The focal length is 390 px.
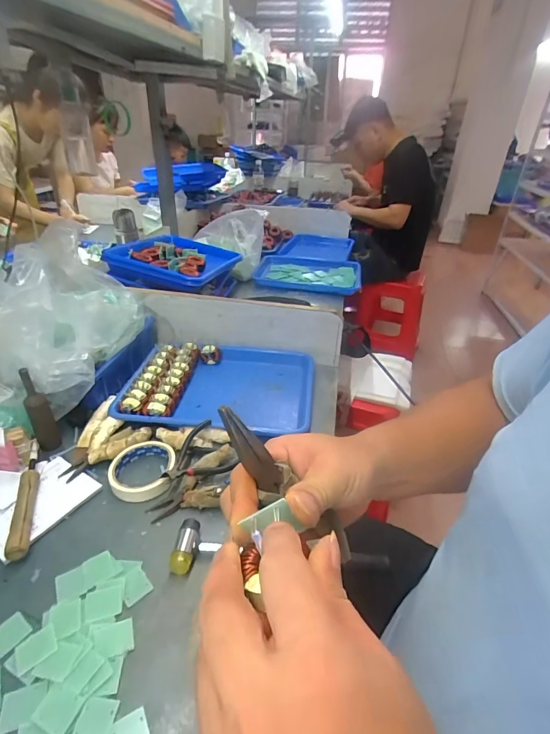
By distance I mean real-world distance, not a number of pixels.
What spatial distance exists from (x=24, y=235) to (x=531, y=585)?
5.670 ft

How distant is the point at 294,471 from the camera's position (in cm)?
28.3

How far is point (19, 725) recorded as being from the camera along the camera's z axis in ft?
1.078

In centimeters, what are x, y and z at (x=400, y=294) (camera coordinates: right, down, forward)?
(67.2, -38.6, 208.0)

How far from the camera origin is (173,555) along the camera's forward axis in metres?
0.442

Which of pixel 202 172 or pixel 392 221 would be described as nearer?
pixel 202 172

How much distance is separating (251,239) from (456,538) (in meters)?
1.134

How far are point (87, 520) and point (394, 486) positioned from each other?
0.388 m

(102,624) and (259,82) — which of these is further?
(259,82)

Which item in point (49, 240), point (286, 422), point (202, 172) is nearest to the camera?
point (286, 422)

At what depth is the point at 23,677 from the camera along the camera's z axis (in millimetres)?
355

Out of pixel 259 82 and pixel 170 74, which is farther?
pixel 259 82

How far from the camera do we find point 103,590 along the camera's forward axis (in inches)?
16.54

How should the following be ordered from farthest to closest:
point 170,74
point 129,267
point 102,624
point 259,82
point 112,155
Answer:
point 112,155, point 259,82, point 170,74, point 129,267, point 102,624

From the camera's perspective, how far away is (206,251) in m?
1.100

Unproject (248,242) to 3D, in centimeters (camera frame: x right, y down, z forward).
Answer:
(-8.7, -40.6, 126.9)

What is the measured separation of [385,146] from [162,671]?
7.230ft

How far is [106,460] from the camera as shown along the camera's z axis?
57.1 centimetres

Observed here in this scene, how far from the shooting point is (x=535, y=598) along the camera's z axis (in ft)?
0.707

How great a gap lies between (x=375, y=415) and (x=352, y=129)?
60.75 inches

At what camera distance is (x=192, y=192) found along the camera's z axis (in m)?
1.564

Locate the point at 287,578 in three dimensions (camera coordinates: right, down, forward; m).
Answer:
(0.005, 0.087, 0.161)

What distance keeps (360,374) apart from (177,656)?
0.933 meters
